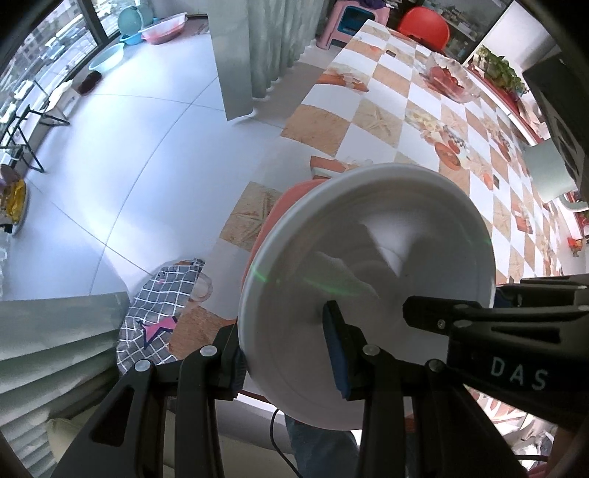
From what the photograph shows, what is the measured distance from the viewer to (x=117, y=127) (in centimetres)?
76.9

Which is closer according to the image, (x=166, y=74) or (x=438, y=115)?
(x=438, y=115)

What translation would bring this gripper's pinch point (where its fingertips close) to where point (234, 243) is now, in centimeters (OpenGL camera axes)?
(-4.8, 4.1, -6.6)

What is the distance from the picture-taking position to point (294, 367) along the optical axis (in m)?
0.101

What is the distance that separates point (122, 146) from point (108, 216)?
0.344 meters

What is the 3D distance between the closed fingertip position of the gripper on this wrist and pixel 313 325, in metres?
0.019

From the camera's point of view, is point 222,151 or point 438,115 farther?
point 222,151

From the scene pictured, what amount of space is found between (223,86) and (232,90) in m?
0.043

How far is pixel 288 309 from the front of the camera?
108mm

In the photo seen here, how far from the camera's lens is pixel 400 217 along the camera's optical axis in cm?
10.3

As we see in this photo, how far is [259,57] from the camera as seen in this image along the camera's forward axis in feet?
1.958

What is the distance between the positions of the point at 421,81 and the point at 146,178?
94.6 cm

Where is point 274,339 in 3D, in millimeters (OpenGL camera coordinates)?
(-7, -41, -97)

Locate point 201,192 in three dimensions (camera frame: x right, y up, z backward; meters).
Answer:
(-0.321, 0.214, -0.767)

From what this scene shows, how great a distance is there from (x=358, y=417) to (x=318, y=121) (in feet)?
0.888

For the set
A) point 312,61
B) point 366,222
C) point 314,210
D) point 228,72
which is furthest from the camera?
point 312,61

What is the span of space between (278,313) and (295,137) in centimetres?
18.9

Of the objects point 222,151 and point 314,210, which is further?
point 222,151

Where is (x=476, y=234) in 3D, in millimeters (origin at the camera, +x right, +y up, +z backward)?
(94, 8, -84)

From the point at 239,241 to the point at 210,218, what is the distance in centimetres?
61.8

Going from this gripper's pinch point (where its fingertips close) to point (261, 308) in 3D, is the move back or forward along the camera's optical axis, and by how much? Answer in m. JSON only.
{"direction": "back", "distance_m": 0.052}

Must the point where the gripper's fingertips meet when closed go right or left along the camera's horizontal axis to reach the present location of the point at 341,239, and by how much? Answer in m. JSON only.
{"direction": "right", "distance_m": 0.027}

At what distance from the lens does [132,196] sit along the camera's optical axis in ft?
2.403

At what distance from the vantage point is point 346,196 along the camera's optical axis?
0.272 feet

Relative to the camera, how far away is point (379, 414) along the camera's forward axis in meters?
0.047

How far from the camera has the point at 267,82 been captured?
77.7 centimetres

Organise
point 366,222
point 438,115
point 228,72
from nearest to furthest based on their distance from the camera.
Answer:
point 366,222, point 438,115, point 228,72
